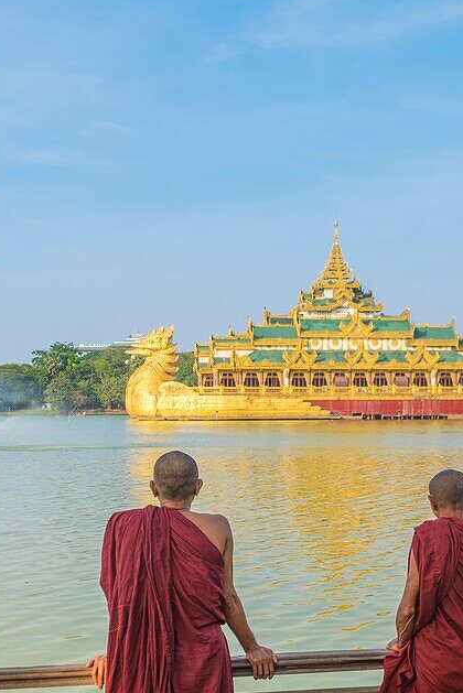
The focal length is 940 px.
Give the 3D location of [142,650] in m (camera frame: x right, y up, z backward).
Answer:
(-0.27, -0.94, -2.84)

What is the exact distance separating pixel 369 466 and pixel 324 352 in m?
43.6

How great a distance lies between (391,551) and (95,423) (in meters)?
57.8

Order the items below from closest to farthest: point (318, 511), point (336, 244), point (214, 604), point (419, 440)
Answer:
1. point (214, 604)
2. point (318, 511)
3. point (419, 440)
4. point (336, 244)

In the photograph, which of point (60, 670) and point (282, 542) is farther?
point (282, 542)

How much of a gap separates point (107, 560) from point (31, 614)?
6505mm

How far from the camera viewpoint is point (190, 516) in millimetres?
2960

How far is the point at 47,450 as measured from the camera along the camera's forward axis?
35891 mm

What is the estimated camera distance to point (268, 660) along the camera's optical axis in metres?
3.03

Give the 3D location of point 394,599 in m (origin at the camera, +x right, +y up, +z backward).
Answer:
(1.64, -2.55, -9.22)

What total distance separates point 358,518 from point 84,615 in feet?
22.6

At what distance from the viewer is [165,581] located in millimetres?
2827

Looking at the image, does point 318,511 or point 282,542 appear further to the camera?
point 318,511

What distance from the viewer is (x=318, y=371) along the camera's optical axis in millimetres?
66191

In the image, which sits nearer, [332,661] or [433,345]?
[332,661]

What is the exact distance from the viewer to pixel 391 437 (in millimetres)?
40028

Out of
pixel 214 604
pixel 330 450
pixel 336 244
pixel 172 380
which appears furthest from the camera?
pixel 336 244

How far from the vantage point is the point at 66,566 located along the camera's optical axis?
37.1ft

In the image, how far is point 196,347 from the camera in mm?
67432

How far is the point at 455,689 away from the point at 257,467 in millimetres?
22035

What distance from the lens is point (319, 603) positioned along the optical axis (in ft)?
29.9

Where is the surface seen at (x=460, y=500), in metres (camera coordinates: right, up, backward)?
(0.78, -0.53, -3.15)

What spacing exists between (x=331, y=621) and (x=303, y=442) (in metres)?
28.7
